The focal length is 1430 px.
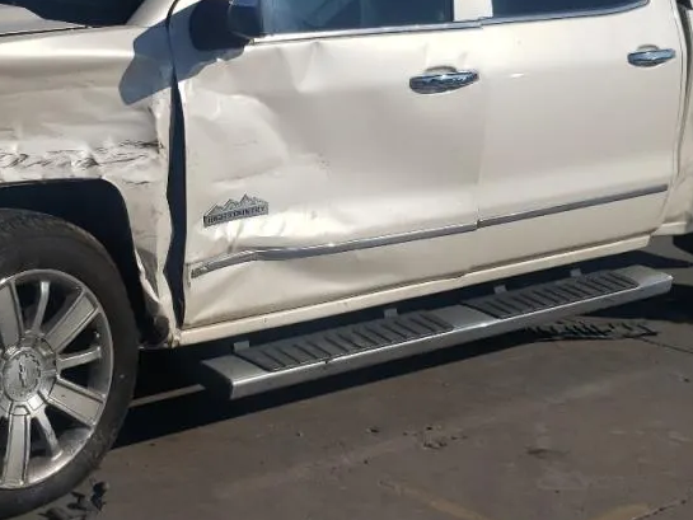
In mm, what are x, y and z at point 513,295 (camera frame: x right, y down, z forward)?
(640, 136, 5679)

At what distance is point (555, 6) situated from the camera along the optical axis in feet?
18.0

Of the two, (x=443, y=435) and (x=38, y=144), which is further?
(x=443, y=435)

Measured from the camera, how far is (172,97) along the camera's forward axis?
166 inches

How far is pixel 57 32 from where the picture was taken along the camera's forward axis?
13.2 feet

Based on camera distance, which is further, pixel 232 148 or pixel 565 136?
pixel 565 136

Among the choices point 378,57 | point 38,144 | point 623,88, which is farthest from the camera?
point 623,88

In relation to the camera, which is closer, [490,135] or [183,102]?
[183,102]

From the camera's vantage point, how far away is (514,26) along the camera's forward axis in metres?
5.26

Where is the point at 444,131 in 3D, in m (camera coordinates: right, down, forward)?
(0.34, -0.45, 5.02)

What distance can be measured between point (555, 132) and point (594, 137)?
25cm

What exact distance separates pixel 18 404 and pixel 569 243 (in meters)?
2.54

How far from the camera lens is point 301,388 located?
552 cm

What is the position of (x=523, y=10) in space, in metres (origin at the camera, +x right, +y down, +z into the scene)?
(0.65, -0.92, 5.36)

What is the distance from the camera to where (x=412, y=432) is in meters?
5.14

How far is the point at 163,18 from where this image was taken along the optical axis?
4267mm

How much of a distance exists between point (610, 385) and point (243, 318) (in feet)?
6.15

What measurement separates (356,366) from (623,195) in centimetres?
166

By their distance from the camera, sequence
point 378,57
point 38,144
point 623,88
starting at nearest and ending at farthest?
point 38,144 < point 378,57 < point 623,88

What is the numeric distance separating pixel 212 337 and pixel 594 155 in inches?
74.6

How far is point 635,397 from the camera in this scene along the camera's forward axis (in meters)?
5.70

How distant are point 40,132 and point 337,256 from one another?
1.20m

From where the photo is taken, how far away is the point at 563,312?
5.59 m
